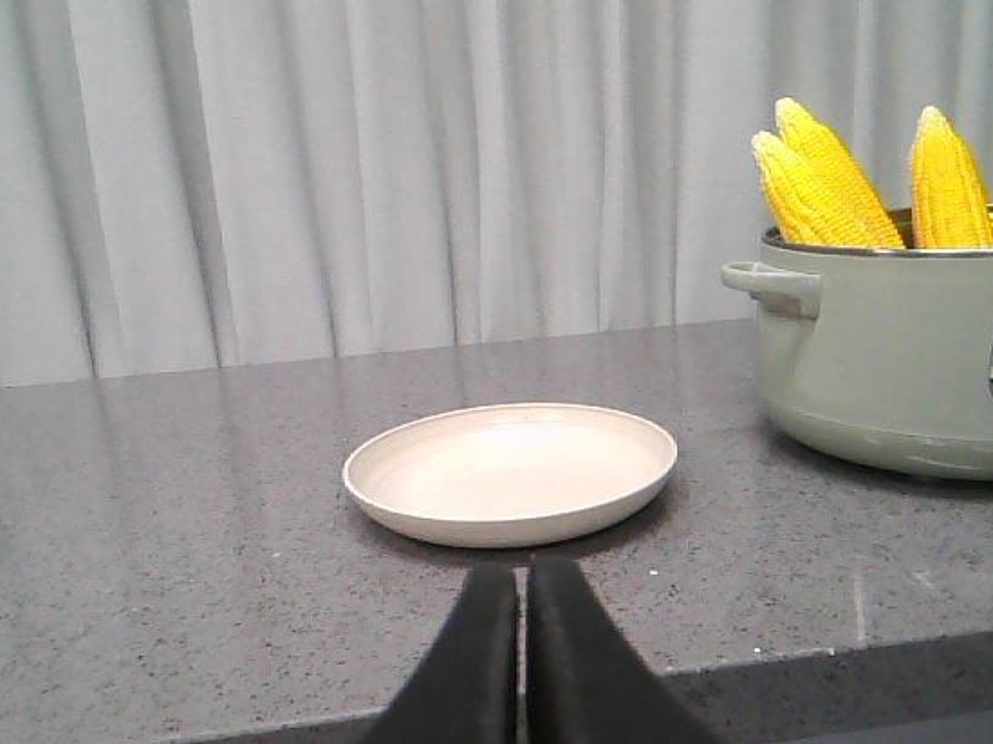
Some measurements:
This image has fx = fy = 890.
Question: What's the approach distance from the fingertips to the pot?
Answer: 33.9 centimeters.

Question: How far left or right of the fingertips is the side handle?
Answer: Right: 15.9 centimeters.

Question: what is distance of the white plate to the camera
Answer: 55.2 centimeters.

Question: How far off is the side handle from whoever took this picture?
Answer: 50.6 centimeters.

Question: Would the gripper have to move left or right to meet the pot?
Answer: Right.

